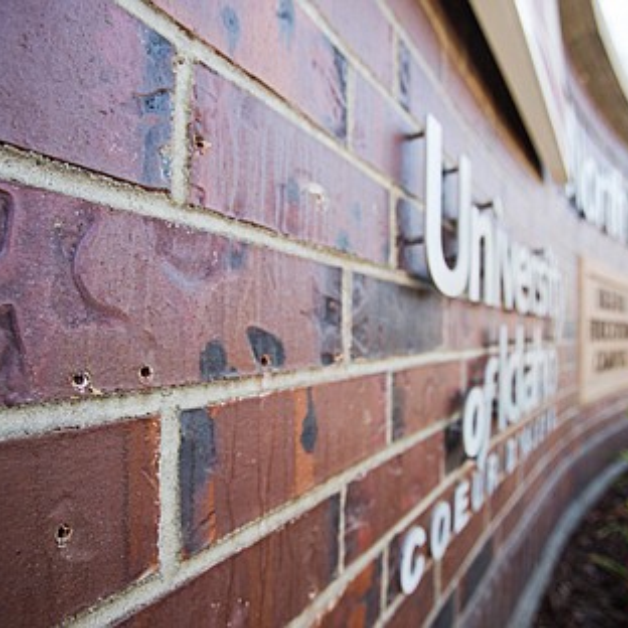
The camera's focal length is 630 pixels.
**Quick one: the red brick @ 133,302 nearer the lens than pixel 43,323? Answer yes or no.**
no

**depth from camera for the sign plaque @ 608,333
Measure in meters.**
The sign plaque @ 608,333 sits about 2.168 m away.

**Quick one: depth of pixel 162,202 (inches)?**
11.0 in or so.

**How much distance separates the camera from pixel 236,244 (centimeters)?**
That's 32.6 cm.

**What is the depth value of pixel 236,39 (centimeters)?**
Pixel 236,39 sits about 32.3 cm away.

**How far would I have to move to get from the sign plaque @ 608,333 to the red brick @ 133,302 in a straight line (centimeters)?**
The distance is about 218.8 cm.

